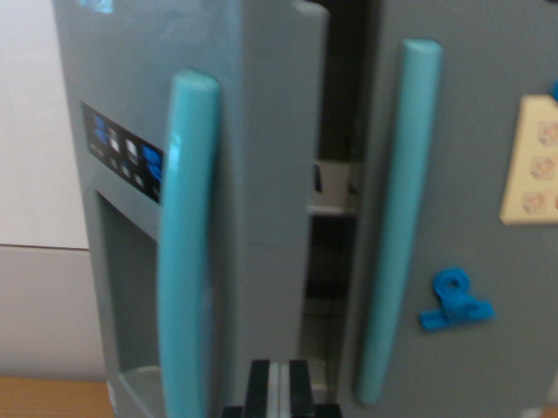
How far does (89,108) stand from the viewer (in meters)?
0.305

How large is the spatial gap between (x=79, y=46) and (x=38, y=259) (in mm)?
445

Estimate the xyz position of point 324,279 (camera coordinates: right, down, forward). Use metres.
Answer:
(0.042, 0.066, 0.536)

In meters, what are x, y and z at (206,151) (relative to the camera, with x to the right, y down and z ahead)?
(-0.030, -0.025, 0.210)

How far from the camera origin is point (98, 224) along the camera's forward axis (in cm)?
34.6

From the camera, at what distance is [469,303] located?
1.170ft

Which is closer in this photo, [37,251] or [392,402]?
[392,402]

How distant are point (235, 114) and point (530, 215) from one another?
0.221 metres

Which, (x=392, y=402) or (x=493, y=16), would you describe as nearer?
(x=493, y=16)

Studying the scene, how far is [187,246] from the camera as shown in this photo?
223 millimetres

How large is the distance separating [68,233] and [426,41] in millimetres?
514

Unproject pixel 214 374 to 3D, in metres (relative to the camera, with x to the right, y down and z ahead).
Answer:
(-0.035, 0.081, 0.270)

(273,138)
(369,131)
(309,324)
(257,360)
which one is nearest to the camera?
(257,360)

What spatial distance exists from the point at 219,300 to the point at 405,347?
185 millimetres

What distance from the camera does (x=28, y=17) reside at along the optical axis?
1.792ft

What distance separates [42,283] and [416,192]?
54.9 cm

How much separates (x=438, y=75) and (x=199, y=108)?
0.476 feet

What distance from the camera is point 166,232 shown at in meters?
0.222

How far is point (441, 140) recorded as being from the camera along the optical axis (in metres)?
0.311

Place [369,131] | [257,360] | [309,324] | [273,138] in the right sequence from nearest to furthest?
[257,360]
[273,138]
[369,131]
[309,324]

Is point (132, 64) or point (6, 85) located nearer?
point (132, 64)

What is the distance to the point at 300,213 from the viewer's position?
0.815 feet

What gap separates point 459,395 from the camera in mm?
408
